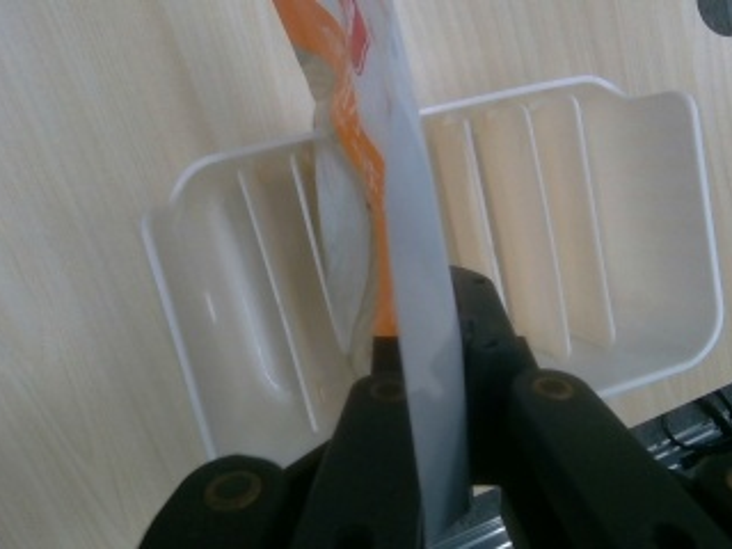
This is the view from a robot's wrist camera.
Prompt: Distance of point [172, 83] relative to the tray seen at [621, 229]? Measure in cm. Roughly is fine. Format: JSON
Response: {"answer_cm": 25}

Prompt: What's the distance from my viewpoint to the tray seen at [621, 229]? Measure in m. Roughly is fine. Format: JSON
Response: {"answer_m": 0.26}

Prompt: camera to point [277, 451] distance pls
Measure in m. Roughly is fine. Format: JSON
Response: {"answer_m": 0.30}

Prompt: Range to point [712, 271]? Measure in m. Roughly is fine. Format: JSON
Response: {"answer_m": 0.22}

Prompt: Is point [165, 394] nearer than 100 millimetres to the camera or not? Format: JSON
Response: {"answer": false}

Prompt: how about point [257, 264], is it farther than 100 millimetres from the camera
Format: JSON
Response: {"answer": true}

